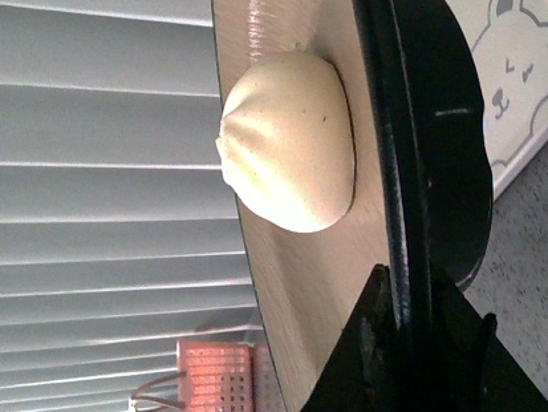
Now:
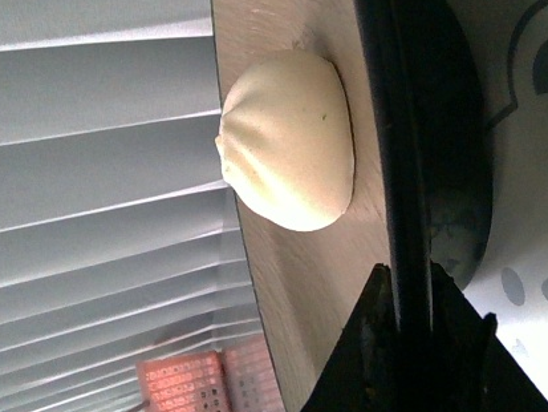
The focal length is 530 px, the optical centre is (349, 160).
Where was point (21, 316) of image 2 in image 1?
[113, 258]
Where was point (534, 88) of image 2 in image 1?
[494, 12]
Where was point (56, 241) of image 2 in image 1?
[163, 190]
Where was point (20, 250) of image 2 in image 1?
[136, 192]
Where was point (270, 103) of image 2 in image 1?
moved
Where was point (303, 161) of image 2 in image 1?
moved
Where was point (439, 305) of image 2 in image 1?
on the gripper
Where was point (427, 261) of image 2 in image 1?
on the gripper
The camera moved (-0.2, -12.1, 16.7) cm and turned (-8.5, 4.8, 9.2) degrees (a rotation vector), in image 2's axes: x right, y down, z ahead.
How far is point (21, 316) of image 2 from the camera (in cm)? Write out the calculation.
Match in image 1: (113, 258)
Lens distortion: small
Without the rotation = (113, 258) rotated by (8.5, -4.8, -9.2) degrees = (77, 221)
Parallax in y = 221 - 316 = -95 px
Pixels from centre = 221 - 160 = 61 px
Depth = (focal length * move down - pixels from centre * move ahead) / parallax = (530 * (-12.1) - 61 * 16.7) / (-95) = (-6413 - 1018.7) / (-95) = -7431.7 / (-95) = 78.2 cm
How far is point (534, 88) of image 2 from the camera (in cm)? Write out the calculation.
Match in image 1: (494, 12)
Lens distortion: small
Without the rotation = (494, 12) rotated by (8.5, -4.8, -9.2) degrees = (421, -92)
Parallax in y = -92 - 88 = -180 px
Pixels from centre = -92 - 160 = -252 px
Depth = (focal length * move down - pixels from centre * move ahead) / parallax = (530 * (-12.1) - (-252) * 16.7) / (-180) = (-6413 - (-4208.4)) / (-180) = -2204.6 / (-180) = 12.2 cm
